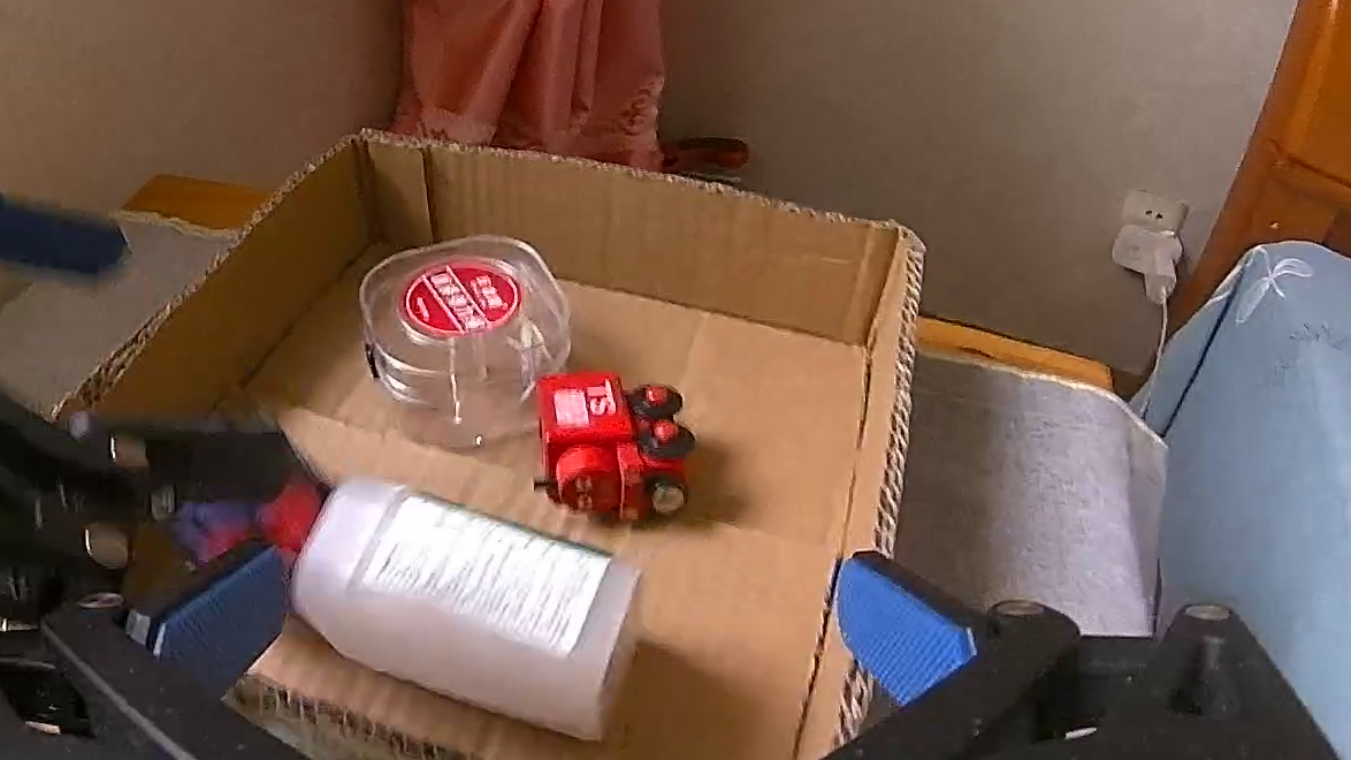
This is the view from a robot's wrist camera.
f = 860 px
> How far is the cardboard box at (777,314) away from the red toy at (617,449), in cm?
It comes to 12.2 cm.
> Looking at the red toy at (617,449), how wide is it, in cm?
Close to 4.8 cm.
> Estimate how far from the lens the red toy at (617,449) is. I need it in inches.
It's 10.7 in away.
